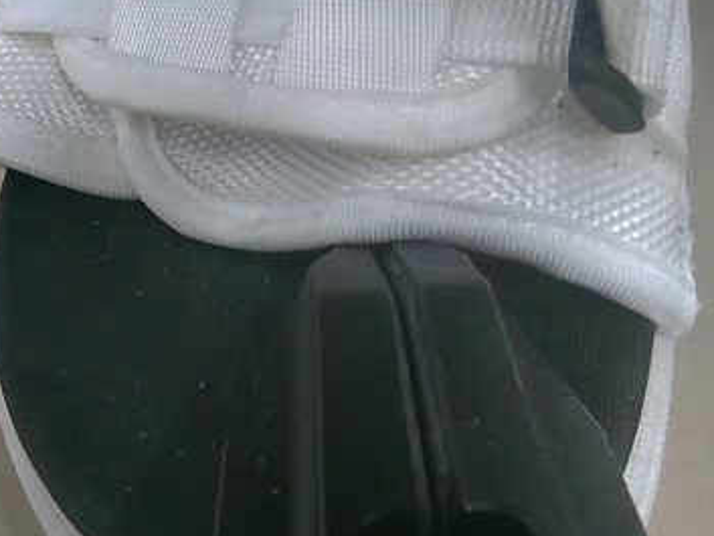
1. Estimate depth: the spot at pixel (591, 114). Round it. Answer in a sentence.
In camera coordinates, the spot at pixel (591, 114) has a depth of 4 inches.
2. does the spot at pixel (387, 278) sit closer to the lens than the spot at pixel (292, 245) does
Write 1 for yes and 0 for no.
1
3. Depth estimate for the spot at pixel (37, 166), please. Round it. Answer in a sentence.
The camera sees the spot at pixel (37, 166) at a depth of 4 inches.
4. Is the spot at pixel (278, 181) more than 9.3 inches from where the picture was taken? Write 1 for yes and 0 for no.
0
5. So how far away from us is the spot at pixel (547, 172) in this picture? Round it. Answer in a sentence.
The camera's distance to the spot at pixel (547, 172) comes out to 4 inches.
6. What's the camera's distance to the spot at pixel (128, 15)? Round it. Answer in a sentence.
The camera sees the spot at pixel (128, 15) at a depth of 4 inches.
